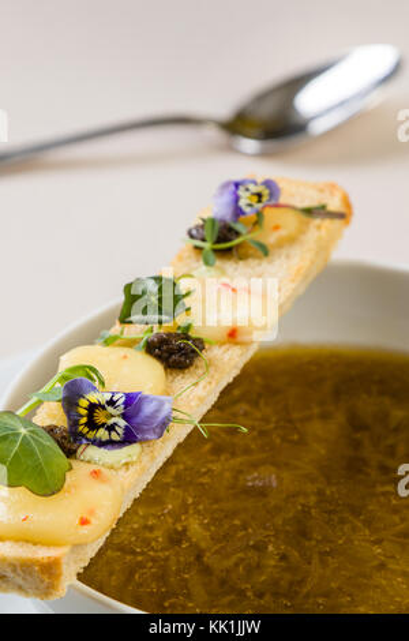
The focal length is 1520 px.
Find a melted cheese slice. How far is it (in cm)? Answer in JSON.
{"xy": [112, 373], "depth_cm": 31.2}
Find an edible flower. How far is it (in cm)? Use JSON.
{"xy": [113, 415], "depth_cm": 29.7}
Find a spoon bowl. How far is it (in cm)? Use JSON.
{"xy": [312, 101], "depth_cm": 54.2}
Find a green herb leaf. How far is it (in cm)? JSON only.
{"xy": [59, 383], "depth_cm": 30.9}
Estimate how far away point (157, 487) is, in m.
0.344
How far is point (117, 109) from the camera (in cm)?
57.2
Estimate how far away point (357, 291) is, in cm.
39.6
